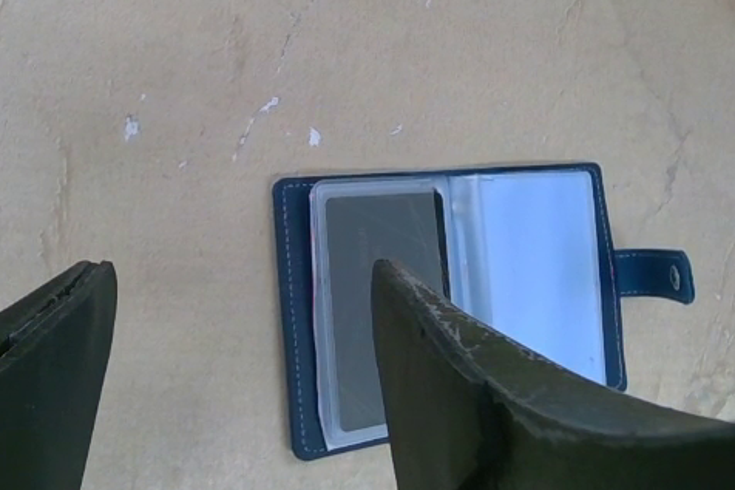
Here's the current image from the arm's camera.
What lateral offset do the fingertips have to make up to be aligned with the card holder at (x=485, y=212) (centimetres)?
right by 9.4 cm

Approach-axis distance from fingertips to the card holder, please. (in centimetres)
8.6 cm

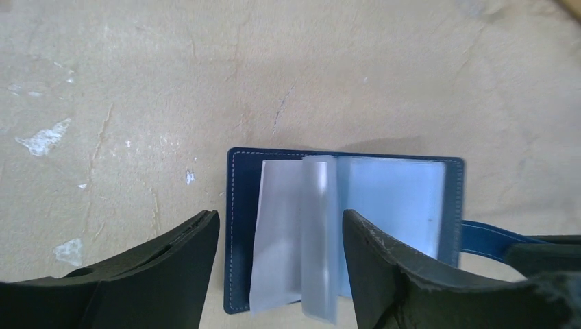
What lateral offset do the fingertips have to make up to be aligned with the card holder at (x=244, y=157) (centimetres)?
left by 2.3 cm

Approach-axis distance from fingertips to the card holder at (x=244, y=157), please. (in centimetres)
4.4 cm

